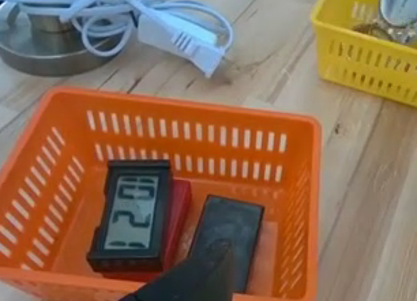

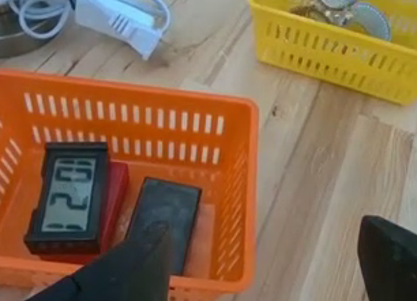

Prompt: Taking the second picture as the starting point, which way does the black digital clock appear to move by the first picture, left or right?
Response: right

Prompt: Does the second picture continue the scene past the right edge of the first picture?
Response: yes

